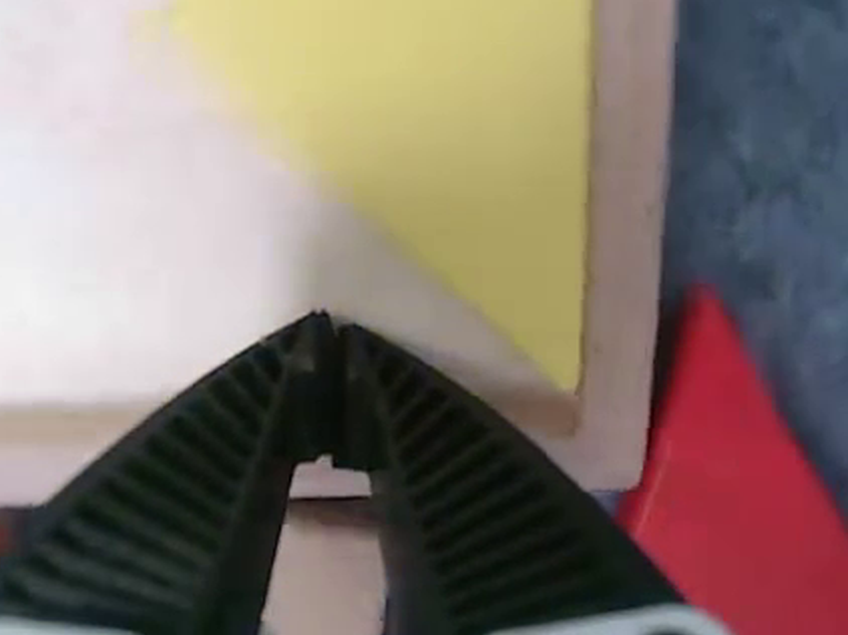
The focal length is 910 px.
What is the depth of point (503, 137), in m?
0.109
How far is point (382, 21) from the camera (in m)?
0.107
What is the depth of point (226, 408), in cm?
10.4
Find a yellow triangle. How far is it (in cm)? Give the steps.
Location: (427, 21)
Edges: (193, 49), (591, 55)
Apparent size = √((591 - 193)² + (55 - 49)²) = 398 px
Actual size ≈ 4.7 cm
Depth = focal length · actual size / apparent size = 910 · 4.7 / 398 = 10.7 cm
